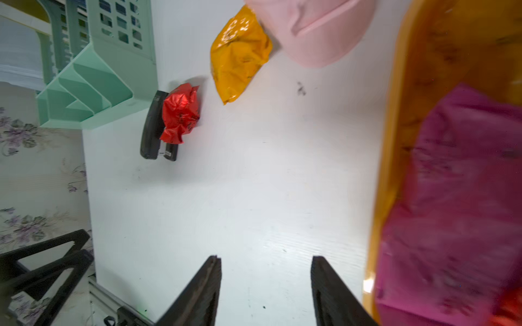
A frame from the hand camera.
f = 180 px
In the wrist camera view, aligning the jaws with the pink packet near x=466, y=198 takes a move of 11 cm to the right and 3 cm up.
The fingertips would draw even with the pink packet near x=466, y=198 after a forward move of 2 cm.
